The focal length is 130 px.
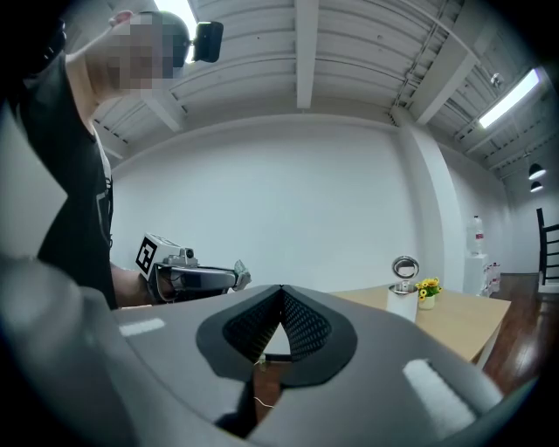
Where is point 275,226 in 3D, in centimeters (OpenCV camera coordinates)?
(-4.3, 5.4, 126.1)

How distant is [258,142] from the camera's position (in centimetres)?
141.5

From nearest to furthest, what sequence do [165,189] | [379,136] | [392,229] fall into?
1. [392,229]
2. [379,136]
3. [165,189]

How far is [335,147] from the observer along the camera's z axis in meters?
1.304

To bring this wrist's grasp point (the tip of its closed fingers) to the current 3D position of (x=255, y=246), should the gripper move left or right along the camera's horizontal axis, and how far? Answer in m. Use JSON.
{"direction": "left", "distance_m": 0.232}

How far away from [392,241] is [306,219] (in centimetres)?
93.7

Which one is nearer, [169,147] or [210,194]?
[210,194]

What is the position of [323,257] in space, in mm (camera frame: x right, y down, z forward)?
(405, 346, 1171)

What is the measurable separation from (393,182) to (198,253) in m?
2.320

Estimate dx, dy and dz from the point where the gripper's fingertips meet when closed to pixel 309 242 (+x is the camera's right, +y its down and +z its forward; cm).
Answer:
(28.3, 14.7, 109.9)

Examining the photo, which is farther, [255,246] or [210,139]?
[210,139]

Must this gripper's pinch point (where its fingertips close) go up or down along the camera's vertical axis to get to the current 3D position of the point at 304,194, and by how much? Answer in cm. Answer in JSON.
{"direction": "up", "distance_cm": 31.6}

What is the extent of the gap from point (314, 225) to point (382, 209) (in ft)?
2.427

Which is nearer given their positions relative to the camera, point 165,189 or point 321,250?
point 321,250

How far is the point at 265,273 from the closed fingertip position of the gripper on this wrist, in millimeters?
1203

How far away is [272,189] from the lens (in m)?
1.314

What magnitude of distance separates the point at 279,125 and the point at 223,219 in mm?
1316

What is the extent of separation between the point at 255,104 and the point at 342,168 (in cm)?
141.0

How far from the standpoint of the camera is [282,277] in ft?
3.902

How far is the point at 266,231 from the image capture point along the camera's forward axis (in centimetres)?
126.3

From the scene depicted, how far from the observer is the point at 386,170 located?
1206mm

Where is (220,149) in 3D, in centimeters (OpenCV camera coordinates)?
(-75.1, -90.0, 146.5)

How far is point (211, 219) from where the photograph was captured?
1.347m

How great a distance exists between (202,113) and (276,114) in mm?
1204

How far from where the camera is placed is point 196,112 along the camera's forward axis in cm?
149.3

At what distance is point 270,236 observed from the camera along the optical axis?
125.4cm

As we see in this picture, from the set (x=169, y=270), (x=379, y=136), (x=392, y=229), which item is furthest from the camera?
(x=379, y=136)
